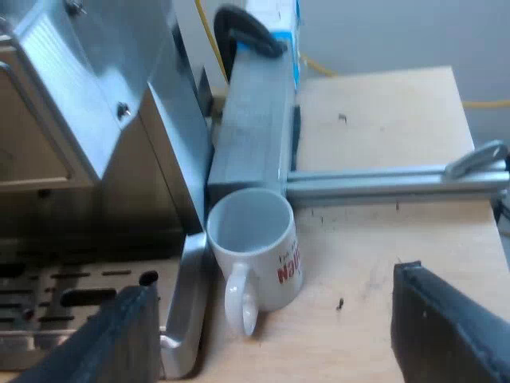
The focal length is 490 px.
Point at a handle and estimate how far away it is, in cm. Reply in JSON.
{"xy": [241, 306], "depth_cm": 41.3}
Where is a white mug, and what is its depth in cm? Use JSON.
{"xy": [252, 238], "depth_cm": 49.7}
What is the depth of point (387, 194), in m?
0.551
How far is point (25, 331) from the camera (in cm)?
44.7
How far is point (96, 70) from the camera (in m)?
0.307
